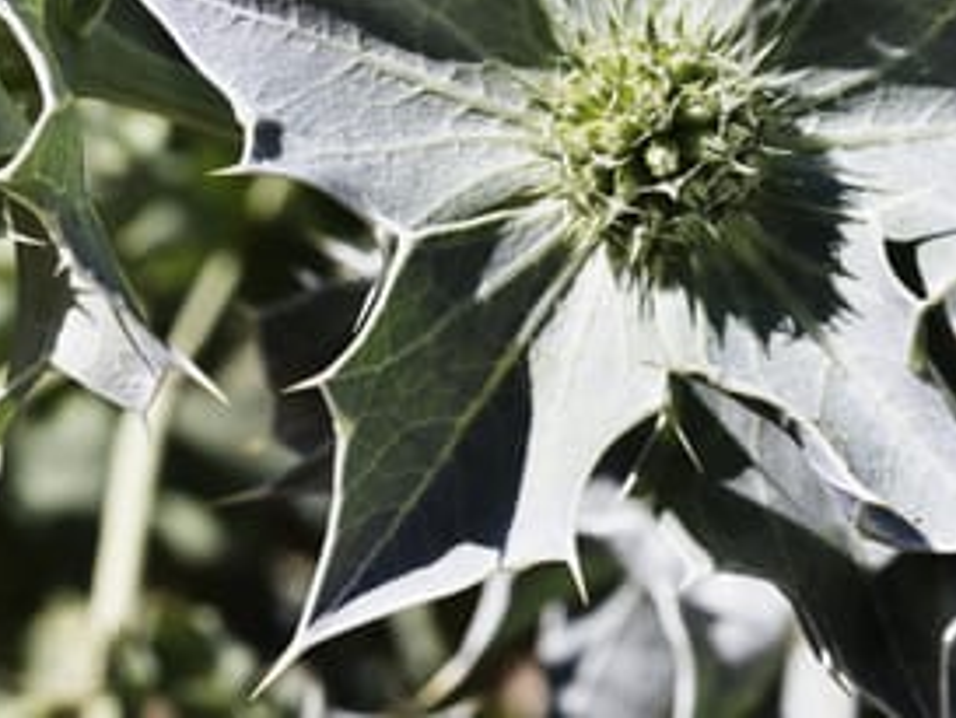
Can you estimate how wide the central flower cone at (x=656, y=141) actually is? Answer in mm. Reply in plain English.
I'd put it at 19 millimeters.
